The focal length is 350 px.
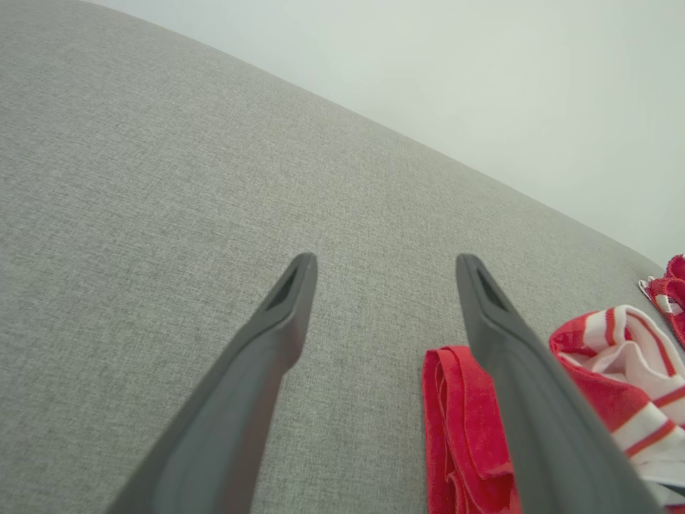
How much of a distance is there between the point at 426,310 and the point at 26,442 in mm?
209

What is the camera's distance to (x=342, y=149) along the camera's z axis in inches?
13.08

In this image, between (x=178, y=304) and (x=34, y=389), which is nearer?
(x=34, y=389)

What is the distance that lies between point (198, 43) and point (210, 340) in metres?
0.336

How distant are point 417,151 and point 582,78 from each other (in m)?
0.356

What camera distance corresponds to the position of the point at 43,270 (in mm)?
170

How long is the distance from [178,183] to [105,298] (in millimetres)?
88

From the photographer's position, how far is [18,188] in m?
0.189

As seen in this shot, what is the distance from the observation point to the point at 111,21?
33.6 centimetres

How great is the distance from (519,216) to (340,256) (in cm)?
27.2

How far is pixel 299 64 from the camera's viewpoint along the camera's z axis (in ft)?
1.753

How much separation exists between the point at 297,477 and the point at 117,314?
11.3 cm

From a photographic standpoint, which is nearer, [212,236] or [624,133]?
[212,236]

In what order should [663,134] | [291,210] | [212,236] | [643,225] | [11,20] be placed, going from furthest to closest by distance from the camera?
[643,225], [663,134], [11,20], [291,210], [212,236]

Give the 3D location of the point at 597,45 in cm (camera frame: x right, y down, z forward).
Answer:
(39.1, -32.6, 47.9)

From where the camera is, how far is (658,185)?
60.9 centimetres

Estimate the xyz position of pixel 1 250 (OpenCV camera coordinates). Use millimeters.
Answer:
(-159, -3, 168)

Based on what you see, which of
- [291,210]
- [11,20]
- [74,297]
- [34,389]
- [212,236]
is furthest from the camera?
[11,20]

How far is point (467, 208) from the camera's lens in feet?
1.163

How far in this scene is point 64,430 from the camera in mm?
142

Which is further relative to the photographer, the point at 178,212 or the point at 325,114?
the point at 325,114

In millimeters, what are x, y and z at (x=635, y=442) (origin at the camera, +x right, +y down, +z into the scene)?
(112, 72, 122)

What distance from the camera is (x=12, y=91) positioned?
0.752ft
